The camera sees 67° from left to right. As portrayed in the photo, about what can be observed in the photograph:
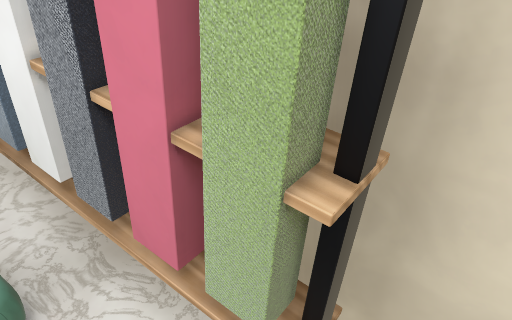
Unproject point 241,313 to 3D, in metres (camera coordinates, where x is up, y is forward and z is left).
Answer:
(-0.350, 0.884, 0.033)

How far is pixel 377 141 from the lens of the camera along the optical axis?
65.9cm

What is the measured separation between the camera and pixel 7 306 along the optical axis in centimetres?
147.8

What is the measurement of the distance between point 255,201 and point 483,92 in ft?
1.982

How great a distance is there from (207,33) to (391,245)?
943 mm

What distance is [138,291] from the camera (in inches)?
69.03

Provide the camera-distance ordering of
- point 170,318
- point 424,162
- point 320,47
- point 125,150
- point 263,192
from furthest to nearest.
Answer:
point 170,318
point 424,162
point 125,150
point 263,192
point 320,47

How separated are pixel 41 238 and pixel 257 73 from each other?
1.869 meters

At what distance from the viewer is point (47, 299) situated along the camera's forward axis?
1692 mm

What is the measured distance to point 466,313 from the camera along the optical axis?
45.94 inches

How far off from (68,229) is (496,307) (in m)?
1.916

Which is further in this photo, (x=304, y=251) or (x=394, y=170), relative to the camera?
(x=304, y=251)

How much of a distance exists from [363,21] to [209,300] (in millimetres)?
831

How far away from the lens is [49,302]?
1.681 m

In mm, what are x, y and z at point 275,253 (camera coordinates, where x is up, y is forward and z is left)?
(-174, 721, -36)

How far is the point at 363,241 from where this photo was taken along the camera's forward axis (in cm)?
129.7

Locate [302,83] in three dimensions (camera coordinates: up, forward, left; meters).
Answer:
(0.107, 0.541, -0.065)

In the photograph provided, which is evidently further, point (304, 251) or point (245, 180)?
point (304, 251)

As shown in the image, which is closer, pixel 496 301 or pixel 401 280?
pixel 496 301

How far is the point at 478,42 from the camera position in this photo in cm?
85.0

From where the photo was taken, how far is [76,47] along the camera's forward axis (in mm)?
837

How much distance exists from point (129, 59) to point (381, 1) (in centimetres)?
46.2

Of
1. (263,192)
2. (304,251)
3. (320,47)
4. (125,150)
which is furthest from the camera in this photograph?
(304,251)
